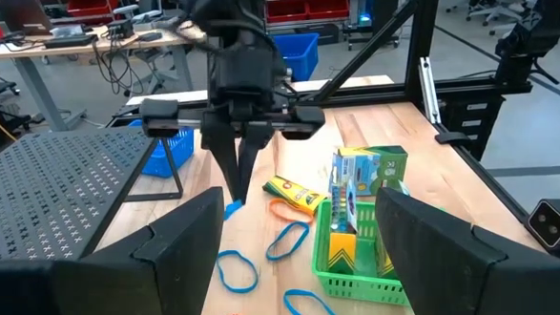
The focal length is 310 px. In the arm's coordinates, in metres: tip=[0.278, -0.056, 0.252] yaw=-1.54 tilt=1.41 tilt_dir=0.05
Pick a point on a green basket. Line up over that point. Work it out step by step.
Green basket: at (362, 285)
Where the gripper would land: below the image
Gap right in the image ≈ 0.060 m
Gap up in the image ≈ 0.127 m
Image right, in the arm's axes = (cos(yaw), sin(yaw)) = (cos(-1.54), sin(-1.54)) = (0.031, -1.000)
Image up, in the arm's axes = (-sin(yaw), cos(yaw)) = (1.000, 0.031)
Move = gap right × image right + gap up × image up = 0.060 × (0.031, -1.000) + 0.127 × (1.000, 0.031) = (0.129, -0.056) m
Goal = tip + move = (0.278, -0.056) + (0.129, -0.056) = (0.407, -0.112) m
Distance to move = √(0.129² + (-0.056)²) = 0.141 m
Lined up to begin with (within 0.02 m)? 0.141 ≥ 0.02, so no
